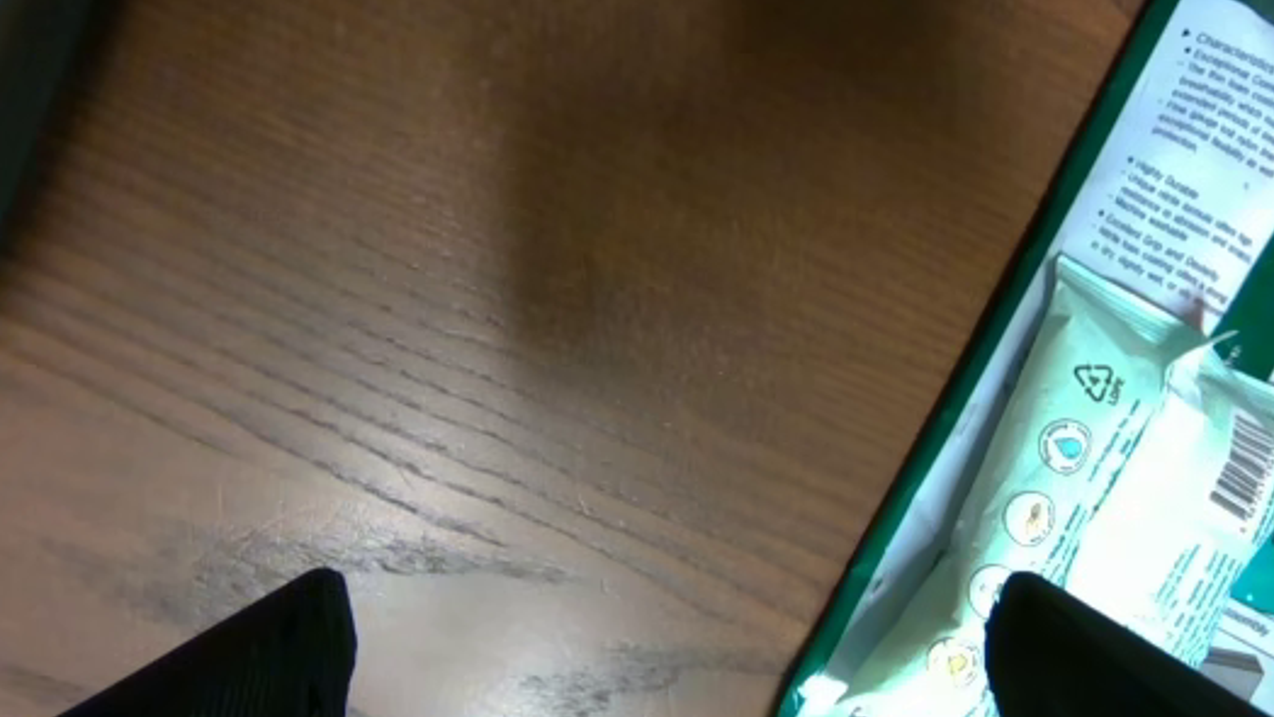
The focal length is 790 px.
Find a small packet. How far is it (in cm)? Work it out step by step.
Position in the image: (1153, 453)
Endpoints: (967, 500), (1215, 629)
Span in the image = √((1215 - 967)² + (629 - 500)²) = 280 px
Physical span ≈ 7.1 cm
Distance from the camera = focal length · physical span / span in the image = 790 · 7.1 / 280 = 20.0 cm
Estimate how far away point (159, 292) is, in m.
0.188
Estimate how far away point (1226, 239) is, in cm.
20.1
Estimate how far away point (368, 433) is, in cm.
19.7
